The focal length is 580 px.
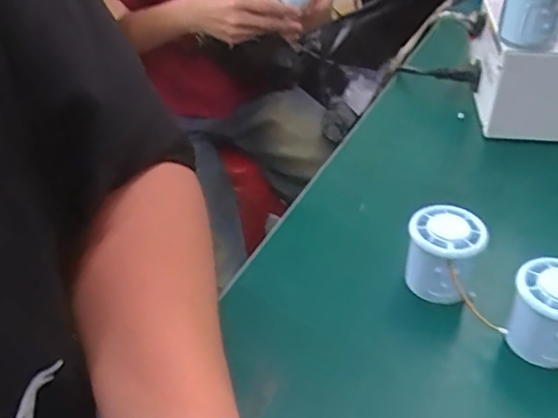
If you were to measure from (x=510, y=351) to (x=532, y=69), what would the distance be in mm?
325

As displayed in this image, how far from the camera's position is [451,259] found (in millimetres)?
416

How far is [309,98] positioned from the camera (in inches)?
43.43

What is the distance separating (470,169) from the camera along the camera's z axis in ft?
1.99

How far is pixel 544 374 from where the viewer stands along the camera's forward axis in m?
0.40

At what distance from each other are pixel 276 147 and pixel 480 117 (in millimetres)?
437

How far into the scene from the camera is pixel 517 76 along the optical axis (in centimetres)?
61.7

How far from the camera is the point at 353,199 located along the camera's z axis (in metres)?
0.56

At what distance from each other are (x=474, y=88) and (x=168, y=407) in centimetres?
54.1

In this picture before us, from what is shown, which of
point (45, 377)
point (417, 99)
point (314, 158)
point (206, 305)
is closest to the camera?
point (45, 377)

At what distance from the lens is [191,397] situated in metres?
0.27

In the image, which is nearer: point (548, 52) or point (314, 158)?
point (548, 52)

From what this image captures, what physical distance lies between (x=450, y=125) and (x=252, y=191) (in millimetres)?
451

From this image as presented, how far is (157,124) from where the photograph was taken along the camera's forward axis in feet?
1.24

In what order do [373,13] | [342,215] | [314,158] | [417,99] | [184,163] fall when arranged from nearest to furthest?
[184,163] → [342,215] → [417,99] → [314,158] → [373,13]

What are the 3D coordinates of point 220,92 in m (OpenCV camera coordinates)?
(-0.104, -0.208, 1.044)

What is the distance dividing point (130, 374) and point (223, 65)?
32.46 inches

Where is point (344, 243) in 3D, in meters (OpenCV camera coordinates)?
(0.059, 0.031, 0.521)

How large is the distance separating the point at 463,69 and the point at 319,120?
38.3cm

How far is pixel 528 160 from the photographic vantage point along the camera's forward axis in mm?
610

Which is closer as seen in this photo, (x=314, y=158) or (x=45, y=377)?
(x=45, y=377)

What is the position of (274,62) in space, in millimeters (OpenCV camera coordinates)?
(-9, -268, 1063)

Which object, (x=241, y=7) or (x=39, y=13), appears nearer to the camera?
(x=39, y=13)
